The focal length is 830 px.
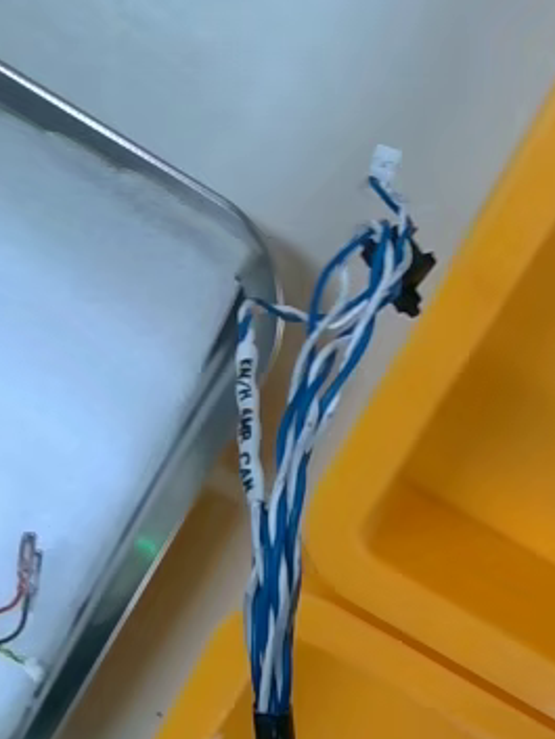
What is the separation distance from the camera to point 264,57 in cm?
27.2

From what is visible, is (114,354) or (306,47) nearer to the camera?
(306,47)

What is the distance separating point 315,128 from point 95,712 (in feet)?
0.80

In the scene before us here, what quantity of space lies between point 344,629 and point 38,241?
0.17 meters

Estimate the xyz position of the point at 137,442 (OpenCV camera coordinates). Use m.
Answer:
(-0.050, 0.027, 0.295)

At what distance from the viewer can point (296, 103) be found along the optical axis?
27.3cm

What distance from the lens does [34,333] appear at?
297mm

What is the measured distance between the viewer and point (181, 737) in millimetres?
248

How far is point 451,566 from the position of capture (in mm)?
245

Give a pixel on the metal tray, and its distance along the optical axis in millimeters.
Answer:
(200, 461), 266 millimeters

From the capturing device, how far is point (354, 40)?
266 mm

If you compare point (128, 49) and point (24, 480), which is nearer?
point (128, 49)

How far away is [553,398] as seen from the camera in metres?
0.27

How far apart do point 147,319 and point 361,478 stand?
10.4cm

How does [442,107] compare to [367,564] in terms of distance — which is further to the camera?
[442,107]

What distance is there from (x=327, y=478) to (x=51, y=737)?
0.548 ft

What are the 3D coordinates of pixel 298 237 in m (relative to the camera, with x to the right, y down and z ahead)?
(0.007, -0.043, 0.281)

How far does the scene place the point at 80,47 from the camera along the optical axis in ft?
0.93
